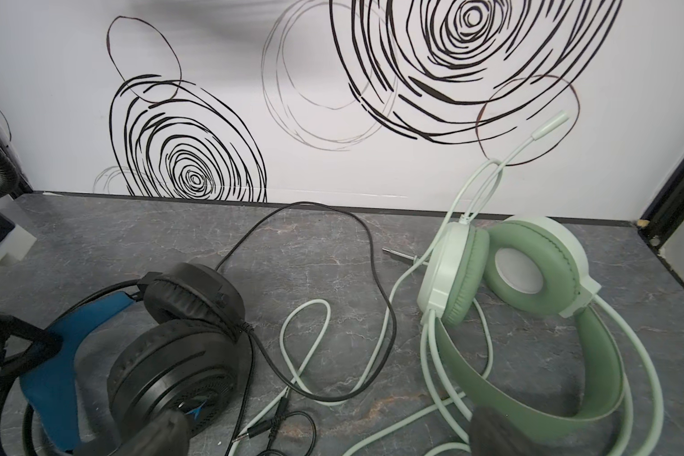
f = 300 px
If each half of the frame held a separate inventory, which half's inventory, right or left, would contain the mint-green headphones at [527, 257]?
Answer: right
If you stuck a marker halfway between the mint-green headphones at [527, 257] and the black headset at [182, 366], which side of the marker would the mint-green headphones at [527, 257] be on, left or right?
Answer: right
Seen from the wrist camera, if the black headset at [182, 366] were carried over to a box held by the gripper, which way would the black headset at [182, 366] move, left or right?
Answer: right
